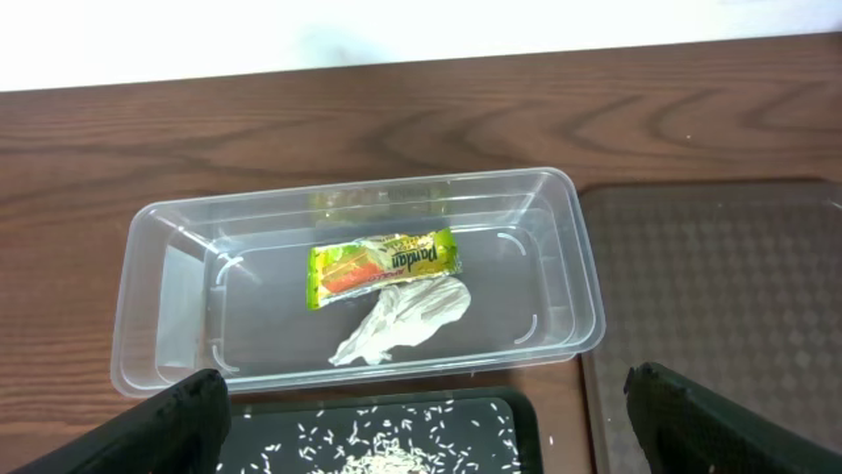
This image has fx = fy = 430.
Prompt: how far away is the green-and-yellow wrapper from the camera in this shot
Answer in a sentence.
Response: The green-and-yellow wrapper sits about 372 mm away.

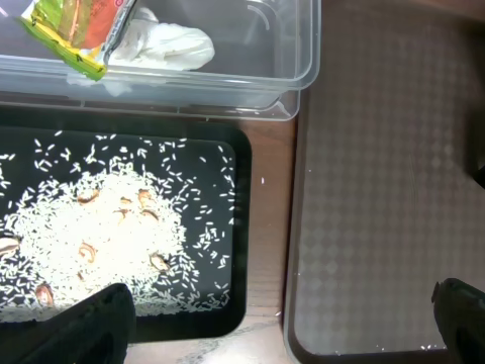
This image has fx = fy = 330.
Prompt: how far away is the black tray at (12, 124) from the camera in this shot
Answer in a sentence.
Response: The black tray at (12, 124) sits about 283 mm away.

